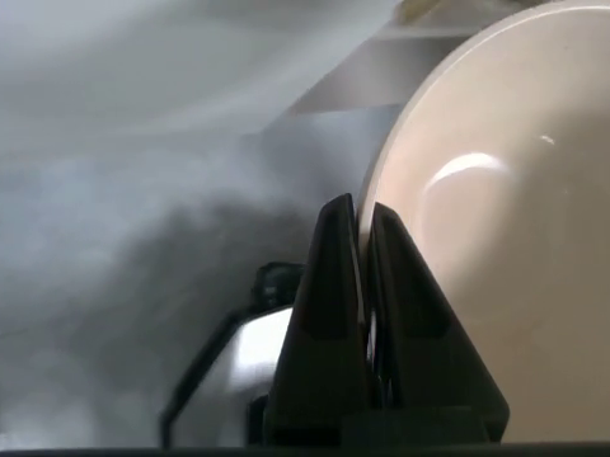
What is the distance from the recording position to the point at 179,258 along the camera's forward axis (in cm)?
67.9

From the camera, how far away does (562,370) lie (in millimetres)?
155

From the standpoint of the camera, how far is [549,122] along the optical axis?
162mm

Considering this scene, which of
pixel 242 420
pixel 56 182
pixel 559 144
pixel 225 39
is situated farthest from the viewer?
pixel 56 182

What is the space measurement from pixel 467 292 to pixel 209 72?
0.628ft

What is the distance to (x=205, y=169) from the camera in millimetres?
679

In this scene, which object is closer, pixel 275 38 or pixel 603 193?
pixel 603 193

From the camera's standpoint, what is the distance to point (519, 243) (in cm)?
17.8

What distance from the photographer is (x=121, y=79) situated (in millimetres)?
235

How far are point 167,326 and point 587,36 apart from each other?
673 mm

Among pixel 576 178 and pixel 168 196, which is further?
pixel 168 196

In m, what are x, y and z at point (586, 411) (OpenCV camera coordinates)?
(0.101, 0.066, 0.142)

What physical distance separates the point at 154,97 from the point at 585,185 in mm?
254

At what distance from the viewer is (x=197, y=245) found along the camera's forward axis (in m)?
0.687

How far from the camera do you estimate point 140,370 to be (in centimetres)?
67.6

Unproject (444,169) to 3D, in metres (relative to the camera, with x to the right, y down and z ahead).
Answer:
(0.058, -0.025, 0.171)

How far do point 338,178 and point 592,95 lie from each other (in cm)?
61.3

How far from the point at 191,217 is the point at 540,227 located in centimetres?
57.8

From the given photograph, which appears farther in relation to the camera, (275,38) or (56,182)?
(56,182)

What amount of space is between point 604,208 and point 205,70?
0.718 feet

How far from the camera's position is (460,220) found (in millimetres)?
176

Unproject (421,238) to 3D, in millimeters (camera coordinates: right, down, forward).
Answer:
(49, 4, 172)

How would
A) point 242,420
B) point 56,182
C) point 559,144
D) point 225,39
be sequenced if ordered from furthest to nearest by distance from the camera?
1. point 56,182
2. point 242,420
3. point 225,39
4. point 559,144
